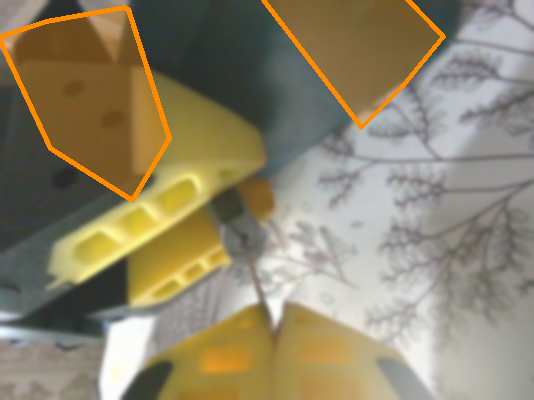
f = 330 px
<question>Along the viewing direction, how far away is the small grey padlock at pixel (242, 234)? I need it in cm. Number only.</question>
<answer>9.6</answer>
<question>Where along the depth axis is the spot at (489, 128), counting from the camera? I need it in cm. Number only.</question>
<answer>7.4</answer>
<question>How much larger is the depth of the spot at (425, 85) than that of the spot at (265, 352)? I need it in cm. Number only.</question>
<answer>2.6</answer>
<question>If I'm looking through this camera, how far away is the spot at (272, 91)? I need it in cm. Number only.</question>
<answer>10.1</answer>
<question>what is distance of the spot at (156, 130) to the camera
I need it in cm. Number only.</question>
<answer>7.7</answer>
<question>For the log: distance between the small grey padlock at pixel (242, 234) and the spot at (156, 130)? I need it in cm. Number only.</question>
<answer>3.8</answer>
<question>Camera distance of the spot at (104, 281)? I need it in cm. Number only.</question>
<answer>11.1</answer>
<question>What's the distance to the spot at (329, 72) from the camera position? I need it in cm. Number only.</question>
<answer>9.5</answer>
